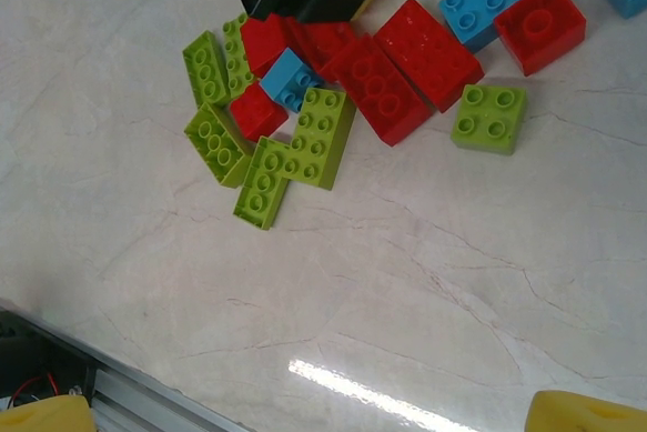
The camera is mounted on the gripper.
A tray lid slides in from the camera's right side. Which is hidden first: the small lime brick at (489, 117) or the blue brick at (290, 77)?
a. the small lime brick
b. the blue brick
a

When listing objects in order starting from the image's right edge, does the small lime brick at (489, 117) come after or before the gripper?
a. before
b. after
a

